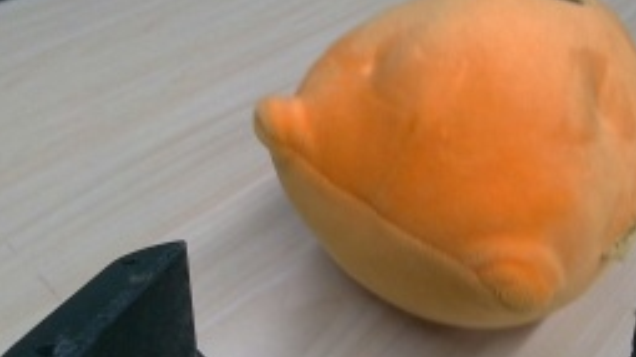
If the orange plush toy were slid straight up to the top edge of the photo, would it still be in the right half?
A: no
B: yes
B
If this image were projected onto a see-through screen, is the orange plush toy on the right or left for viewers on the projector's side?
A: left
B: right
B
